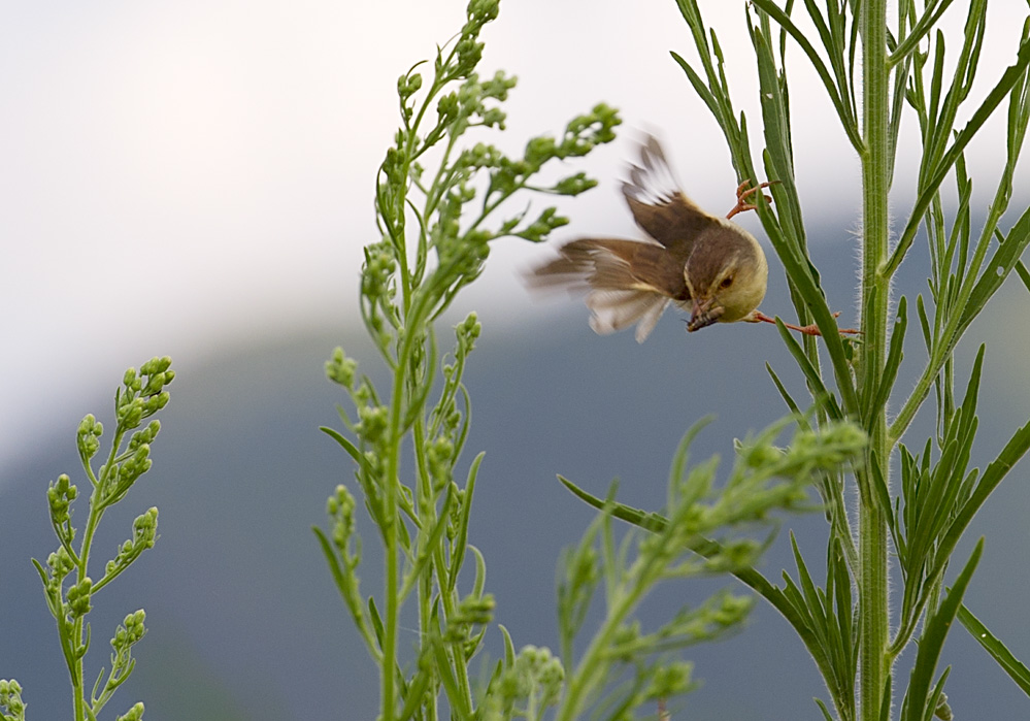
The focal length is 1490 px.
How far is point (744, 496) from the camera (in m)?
0.26
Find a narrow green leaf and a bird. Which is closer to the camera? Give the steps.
Narrow green leaf: at (463, 523), depth ≈ 35.6 cm
Bird: at (666, 259), depth ≈ 42.8 cm
Depths: 35.6 < 42.8
Closer to the camera: narrow green leaf
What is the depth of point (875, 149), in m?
0.40
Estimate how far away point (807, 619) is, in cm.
38.9
